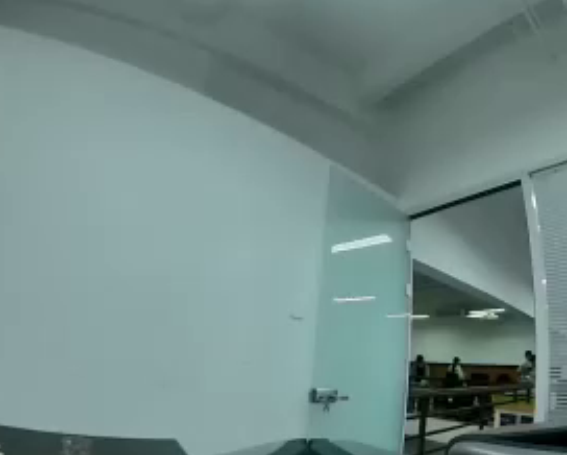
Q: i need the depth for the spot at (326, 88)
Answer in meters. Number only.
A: 2.90
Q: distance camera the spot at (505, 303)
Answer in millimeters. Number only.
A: 4104
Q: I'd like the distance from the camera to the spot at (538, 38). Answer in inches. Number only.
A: 82
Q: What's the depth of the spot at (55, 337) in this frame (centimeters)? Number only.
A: 114
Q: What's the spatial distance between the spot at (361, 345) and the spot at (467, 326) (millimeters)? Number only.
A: 3435
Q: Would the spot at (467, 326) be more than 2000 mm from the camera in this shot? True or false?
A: True.
